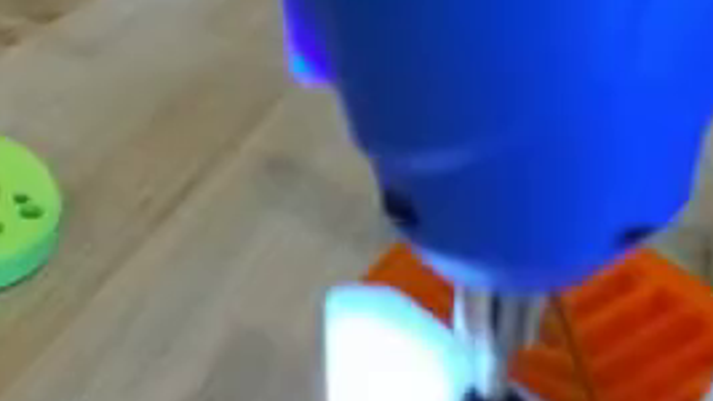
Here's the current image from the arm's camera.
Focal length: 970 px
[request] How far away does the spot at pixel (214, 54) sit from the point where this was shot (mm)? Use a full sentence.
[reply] The spot at pixel (214, 54) lies at roughly 552 mm from the camera.
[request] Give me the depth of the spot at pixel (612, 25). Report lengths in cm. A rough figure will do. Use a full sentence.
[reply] The spot at pixel (612, 25) appears at a camera distance of 9 cm.
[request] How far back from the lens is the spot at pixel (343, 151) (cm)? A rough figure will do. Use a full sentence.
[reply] Along the camera's viewing axis, the spot at pixel (343, 151) is 51 cm out.
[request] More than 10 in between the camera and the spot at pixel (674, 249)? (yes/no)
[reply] Yes
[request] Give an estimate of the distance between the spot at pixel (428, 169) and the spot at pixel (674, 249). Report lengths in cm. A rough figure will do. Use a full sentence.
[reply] The vector from the spot at pixel (428, 169) to the spot at pixel (674, 249) has a length of 43 cm.
